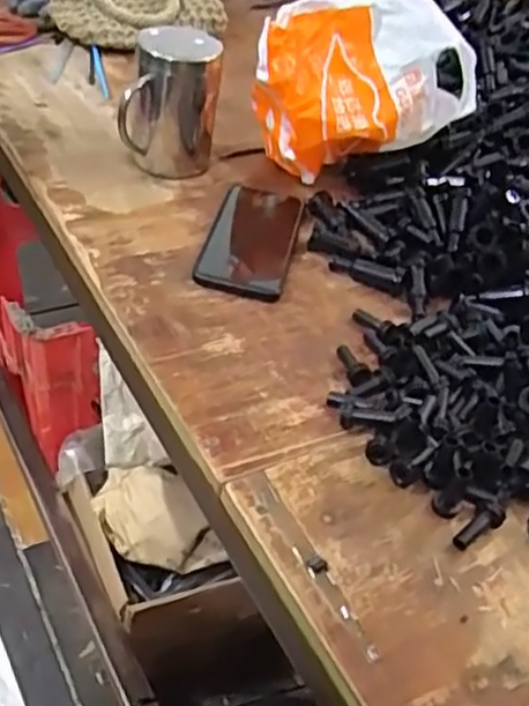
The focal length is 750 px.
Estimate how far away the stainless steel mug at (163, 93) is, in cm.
71.5
